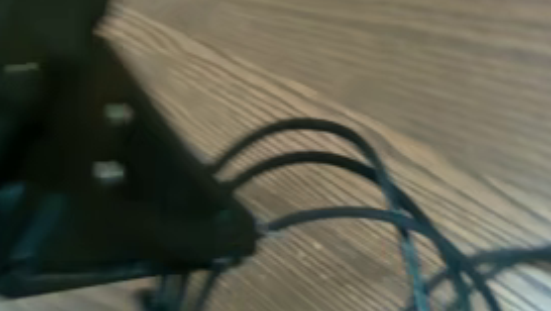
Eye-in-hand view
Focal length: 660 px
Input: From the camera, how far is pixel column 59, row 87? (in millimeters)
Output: About 160 mm from the camera.
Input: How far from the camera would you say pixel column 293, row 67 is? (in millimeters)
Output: That's 458 mm.
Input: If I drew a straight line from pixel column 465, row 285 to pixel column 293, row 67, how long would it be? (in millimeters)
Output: That's roughly 193 mm.
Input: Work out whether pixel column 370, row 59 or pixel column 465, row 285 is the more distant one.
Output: Pixel column 370, row 59 lies farther out.
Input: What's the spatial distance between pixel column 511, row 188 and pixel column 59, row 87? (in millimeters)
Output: roughly 270 mm
